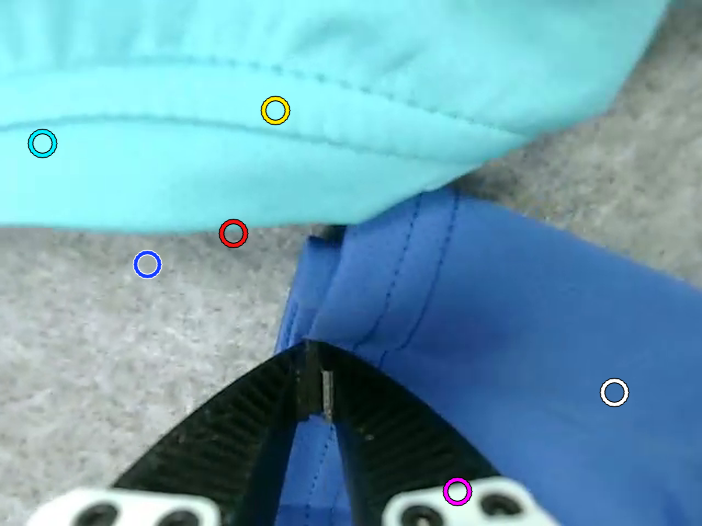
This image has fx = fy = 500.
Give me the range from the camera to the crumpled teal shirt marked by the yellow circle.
6.0cm
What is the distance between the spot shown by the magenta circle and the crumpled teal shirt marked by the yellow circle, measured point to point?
6.0cm
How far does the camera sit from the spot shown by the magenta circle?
7.5cm
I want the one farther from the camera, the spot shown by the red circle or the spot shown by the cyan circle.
The spot shown by the red circle
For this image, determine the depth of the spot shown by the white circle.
11.9cm
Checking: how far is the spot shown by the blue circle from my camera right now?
11.1cm
